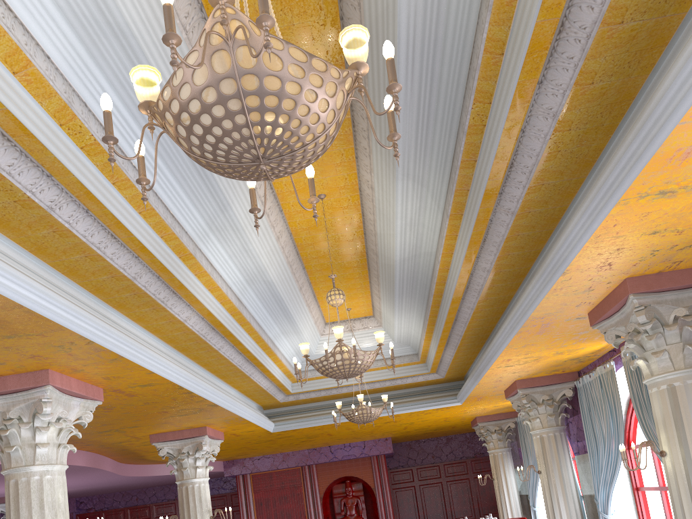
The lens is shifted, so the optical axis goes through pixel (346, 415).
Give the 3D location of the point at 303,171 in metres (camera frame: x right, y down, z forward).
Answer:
(-0.43, -2.46, 5.86)

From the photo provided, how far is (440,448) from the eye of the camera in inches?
743

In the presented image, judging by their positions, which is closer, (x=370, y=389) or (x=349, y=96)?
(x=349, y=96)

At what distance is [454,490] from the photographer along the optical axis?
18616 mm

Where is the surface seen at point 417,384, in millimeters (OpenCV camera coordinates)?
(1514, -636, 12171)

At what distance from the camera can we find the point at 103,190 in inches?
161

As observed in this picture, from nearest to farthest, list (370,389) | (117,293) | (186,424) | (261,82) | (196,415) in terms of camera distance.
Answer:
(261,82)
(117,293)
(196,415)
(186,424)
(370,389)

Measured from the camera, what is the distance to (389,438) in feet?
55.0

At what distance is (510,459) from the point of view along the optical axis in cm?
1473

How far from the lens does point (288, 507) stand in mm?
17061

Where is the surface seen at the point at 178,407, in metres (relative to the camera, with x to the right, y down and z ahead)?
(-2.38, -0.11, 8.22)

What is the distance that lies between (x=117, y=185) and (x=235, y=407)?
5.24 m

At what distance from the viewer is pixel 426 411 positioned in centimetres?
1237

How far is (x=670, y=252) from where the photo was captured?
4.73m

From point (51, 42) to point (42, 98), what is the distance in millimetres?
292

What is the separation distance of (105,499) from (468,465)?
12.2 m

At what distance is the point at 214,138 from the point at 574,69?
91.9 inches

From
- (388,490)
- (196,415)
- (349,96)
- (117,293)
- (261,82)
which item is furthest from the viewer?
(388,490)

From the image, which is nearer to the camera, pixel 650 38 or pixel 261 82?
pixel 261 82

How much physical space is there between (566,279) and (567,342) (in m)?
2.72

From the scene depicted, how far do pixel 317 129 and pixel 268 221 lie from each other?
4.47 m

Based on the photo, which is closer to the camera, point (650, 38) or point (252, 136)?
point (252, 136)

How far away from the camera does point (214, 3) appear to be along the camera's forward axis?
177cm
